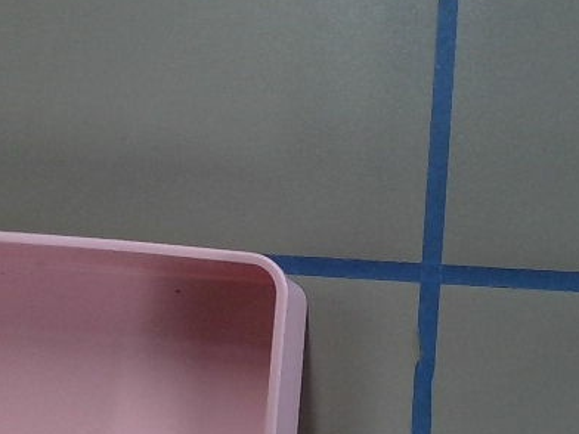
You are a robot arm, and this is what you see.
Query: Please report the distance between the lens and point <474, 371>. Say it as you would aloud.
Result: Three hundred thirty-seven millimetres.
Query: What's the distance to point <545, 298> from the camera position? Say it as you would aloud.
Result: Three hundred thirty-four millimetres.
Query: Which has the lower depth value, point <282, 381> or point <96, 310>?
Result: Point <282, 381>.
